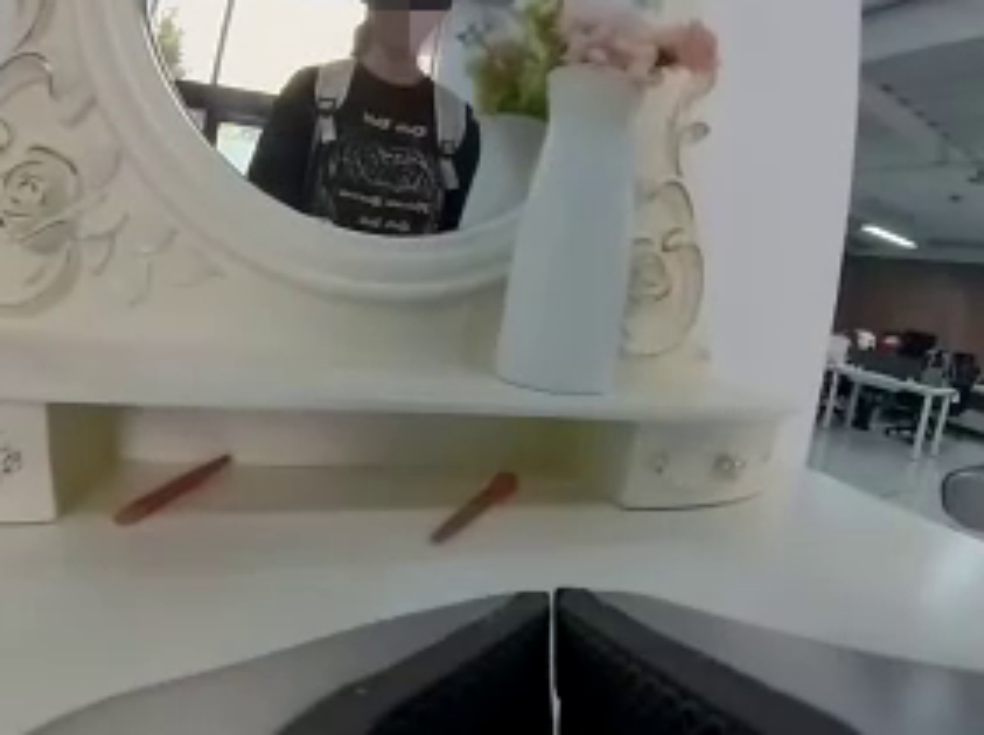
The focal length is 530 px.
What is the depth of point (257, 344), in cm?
36.5
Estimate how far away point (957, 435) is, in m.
5.03
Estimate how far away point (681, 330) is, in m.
0.53
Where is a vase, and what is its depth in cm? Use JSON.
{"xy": [569, 264], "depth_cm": 36.0}
